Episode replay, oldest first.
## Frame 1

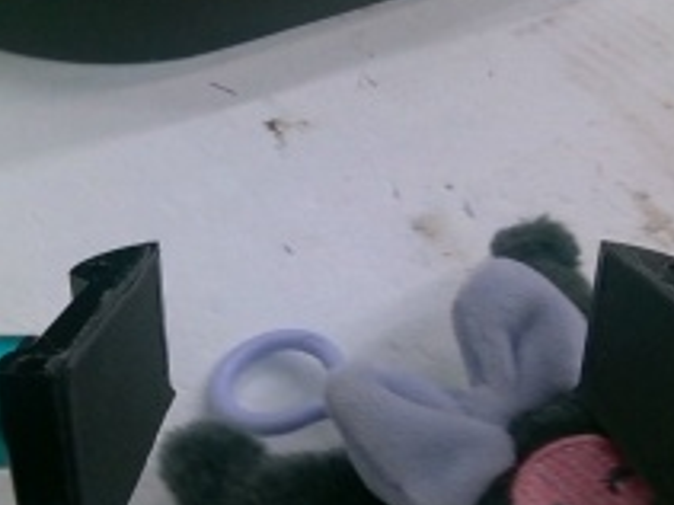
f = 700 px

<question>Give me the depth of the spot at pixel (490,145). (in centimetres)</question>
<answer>21.5 centimeters</answer>
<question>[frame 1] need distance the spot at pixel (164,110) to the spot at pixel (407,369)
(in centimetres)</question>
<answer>9.7 centimeters</answer>
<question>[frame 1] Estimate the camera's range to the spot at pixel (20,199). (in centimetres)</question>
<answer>16.0 centimeters</answer>
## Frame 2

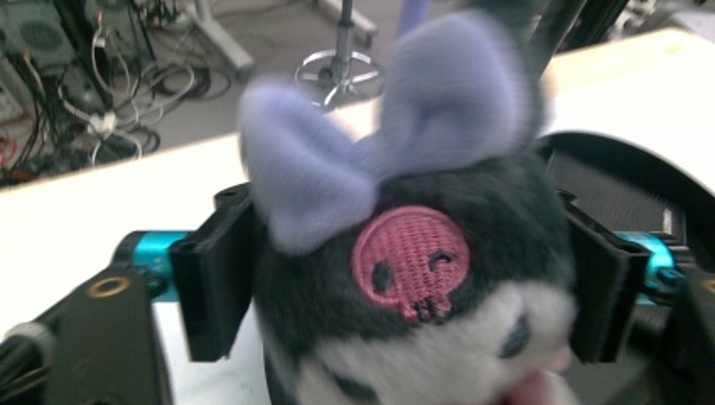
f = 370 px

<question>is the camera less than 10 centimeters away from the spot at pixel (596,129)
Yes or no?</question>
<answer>No</answer>
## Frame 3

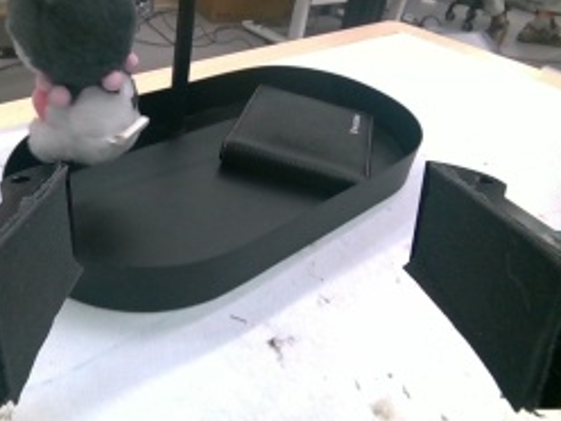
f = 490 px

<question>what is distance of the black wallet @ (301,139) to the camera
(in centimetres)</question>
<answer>35.2 centimeters</answer>
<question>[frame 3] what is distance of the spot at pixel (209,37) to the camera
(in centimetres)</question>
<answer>236.4 centimeters</answer>
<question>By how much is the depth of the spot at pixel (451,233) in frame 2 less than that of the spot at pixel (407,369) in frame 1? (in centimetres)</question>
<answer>8.3 centimeters</answer>
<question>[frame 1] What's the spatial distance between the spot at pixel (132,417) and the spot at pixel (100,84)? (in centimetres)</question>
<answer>12.8 centimeters</answer>
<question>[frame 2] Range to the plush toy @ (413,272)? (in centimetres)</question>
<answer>7.1 centimeters</answer>
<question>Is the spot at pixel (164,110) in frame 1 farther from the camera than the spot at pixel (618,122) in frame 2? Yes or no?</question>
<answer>No</answer>
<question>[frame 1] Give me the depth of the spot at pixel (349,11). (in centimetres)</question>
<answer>24.2 centimeters</answer>
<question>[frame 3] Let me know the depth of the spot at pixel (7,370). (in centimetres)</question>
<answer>6.9 centimeters</answer>
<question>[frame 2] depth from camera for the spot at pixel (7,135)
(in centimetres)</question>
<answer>104.6 centimeters</answer>
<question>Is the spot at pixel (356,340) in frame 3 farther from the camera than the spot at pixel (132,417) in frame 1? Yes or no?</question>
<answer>Yes</answer>
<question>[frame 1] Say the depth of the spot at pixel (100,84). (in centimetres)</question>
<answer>19.1 centimeters</answer>
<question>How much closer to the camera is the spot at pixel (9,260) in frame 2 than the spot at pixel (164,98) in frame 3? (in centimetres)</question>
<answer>14.8 centimeters</answer>
